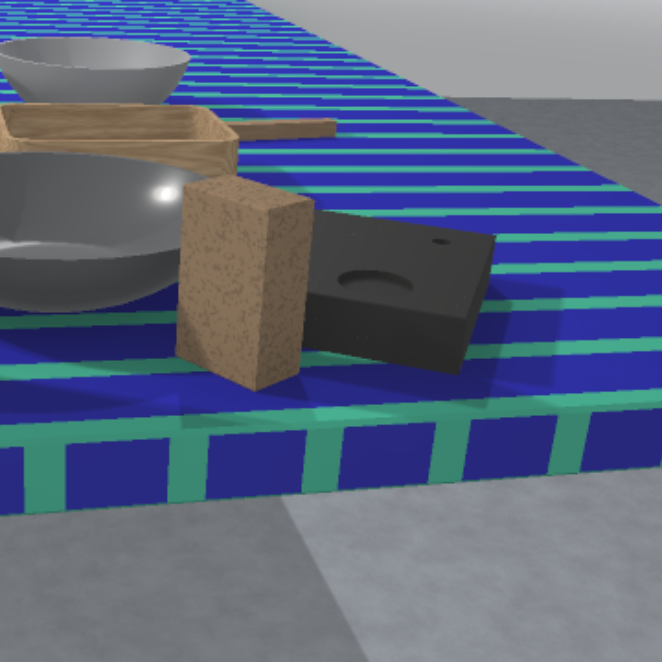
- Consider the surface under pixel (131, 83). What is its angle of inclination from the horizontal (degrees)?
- About 66 degrees.
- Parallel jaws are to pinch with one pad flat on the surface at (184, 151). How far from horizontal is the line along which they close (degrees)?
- About 2 degrees.
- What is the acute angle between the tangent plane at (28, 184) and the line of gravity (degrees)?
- About 39 degrees.
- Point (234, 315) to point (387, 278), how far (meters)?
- About 0.10 m.
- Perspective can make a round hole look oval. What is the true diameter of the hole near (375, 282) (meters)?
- About 0.03 m.
